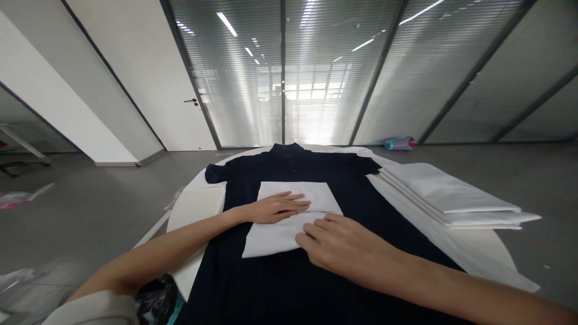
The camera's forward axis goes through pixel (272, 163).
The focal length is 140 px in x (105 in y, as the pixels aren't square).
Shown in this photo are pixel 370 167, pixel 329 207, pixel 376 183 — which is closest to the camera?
pixel 329 207

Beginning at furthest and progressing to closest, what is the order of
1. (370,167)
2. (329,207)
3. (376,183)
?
(370,167), (376,183), (329,207)

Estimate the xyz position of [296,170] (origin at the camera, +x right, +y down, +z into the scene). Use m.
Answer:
(0.090, 0.036, 0.530)

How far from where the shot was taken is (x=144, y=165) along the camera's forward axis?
7.148 feet

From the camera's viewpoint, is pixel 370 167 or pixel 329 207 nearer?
pixel 329 207

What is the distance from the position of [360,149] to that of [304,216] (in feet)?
1.588

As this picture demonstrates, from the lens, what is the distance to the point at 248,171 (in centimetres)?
53.4

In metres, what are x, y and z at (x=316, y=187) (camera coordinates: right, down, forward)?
(0.132, 0.096, 0.423)

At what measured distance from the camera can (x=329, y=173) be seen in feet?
1.631

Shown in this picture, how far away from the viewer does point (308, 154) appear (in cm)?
63.8

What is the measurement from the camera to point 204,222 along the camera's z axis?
11.37 inches

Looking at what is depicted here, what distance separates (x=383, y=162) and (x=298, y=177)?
36.8cm

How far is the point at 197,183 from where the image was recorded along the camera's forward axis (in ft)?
1.661

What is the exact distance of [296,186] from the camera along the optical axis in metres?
0.425

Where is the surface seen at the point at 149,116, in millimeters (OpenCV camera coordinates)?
(-1840, -909, 2143)

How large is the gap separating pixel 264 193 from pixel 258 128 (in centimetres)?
457.6

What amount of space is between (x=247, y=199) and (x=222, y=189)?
0.339 feet

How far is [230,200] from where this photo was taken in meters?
0.410

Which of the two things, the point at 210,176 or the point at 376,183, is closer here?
the point at 376,183

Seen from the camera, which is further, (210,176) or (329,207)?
(210,176)

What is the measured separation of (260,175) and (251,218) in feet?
0.733

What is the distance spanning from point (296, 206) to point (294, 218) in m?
0.037

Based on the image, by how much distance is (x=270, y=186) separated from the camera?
0.430 meters
